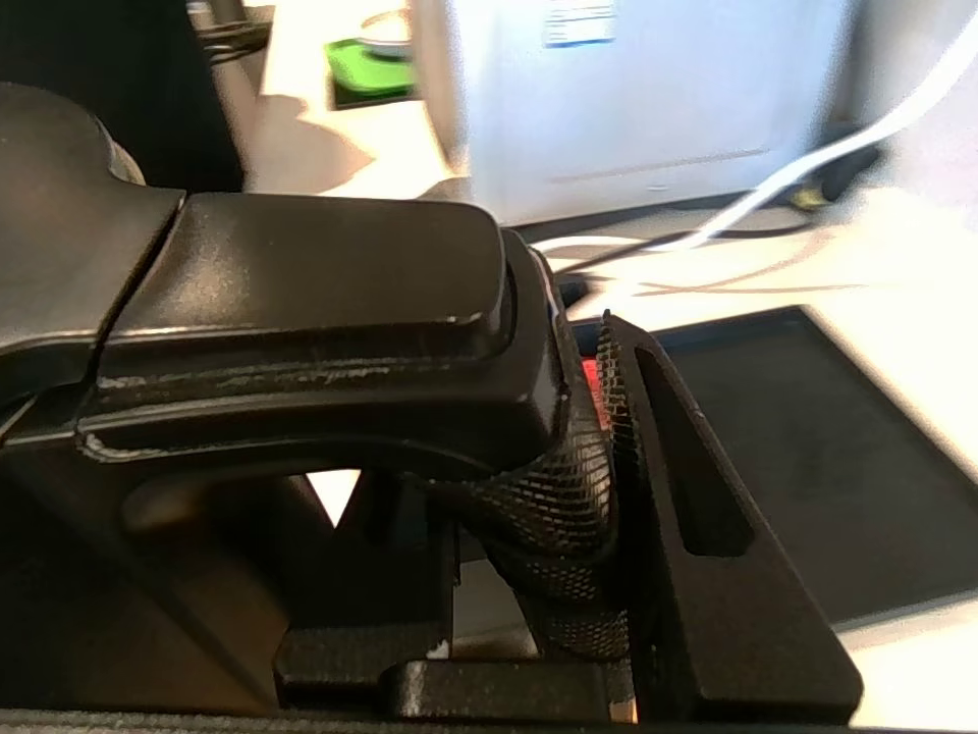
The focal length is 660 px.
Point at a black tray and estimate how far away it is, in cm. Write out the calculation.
Location: (901, 541)
Opposite edges: (676, 328), (952, 599)
Apparent size = sqrt((952 - 676)^2 + (599 - 328)^2) = 387 px
Physical size: about 23.7 cm
Depth = focal length * physical size / apparent size = 660 * 23.7 / 387 = 40.4 cm
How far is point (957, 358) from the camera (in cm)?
50.2
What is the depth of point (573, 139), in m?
0.572
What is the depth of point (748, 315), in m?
0.512
